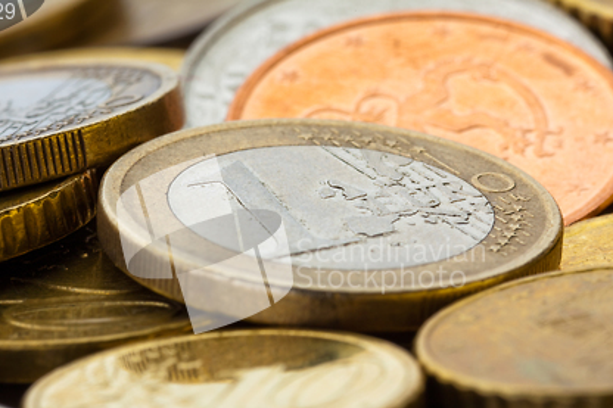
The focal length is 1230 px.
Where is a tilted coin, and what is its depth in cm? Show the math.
Pixel: (324, 221)
Opposite edges: (99, 217), (559, 230)
Span in the image = √((559 - 99)² + (230 - 217)²) = 460 px
Actual span ≈ 2.4 cm
Depth = focal length · actual span / span in the image = 1230 · 2.4 / 460 = 6.4 cm
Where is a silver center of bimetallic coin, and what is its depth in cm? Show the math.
Pixel: (333, 205)
Opposite edges: (168, 193), (492, 220)
Span in the image = √((492 - 168)² + (220 - 193)²) = 325 px
Actual span ≈ 1.7 cm
Depth = focal length · actual span / span in the image = 1230 · 1.7 / 325 = 6.4 cm
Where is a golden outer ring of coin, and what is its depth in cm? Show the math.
Pixel: (323, 301)
Opposite edges: (102, 195), (557, 265)
Span in the image = √((557 - 102)² + (265 - 195)²) = 460 px
Actual span ≈ 2.2 cm
Depth = focal length · actual span / span in the image = 1230 · 2.2 / 460 = 5.9 cm
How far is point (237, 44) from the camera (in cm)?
9.0
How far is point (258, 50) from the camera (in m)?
0.09
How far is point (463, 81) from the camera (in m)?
0.09
